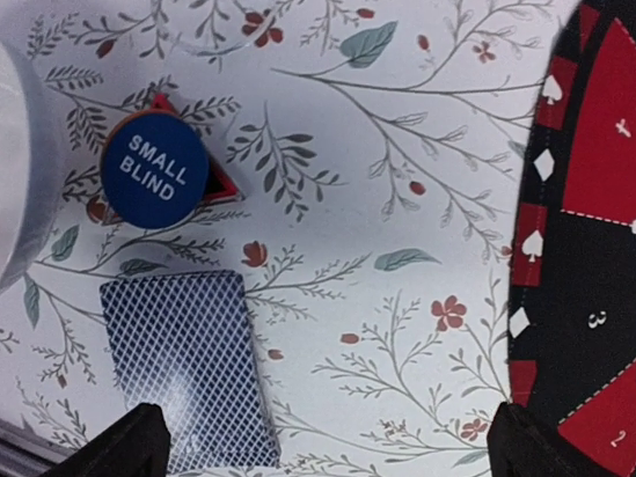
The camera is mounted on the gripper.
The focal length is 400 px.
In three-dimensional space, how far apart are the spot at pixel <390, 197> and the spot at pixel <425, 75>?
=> 61 mm.
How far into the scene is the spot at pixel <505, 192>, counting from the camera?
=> 181 mm.
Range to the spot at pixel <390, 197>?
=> 178 mm.
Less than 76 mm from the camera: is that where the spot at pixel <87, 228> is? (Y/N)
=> N.
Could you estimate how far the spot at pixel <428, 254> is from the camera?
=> 182 mm.
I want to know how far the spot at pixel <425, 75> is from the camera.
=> 171 mm.
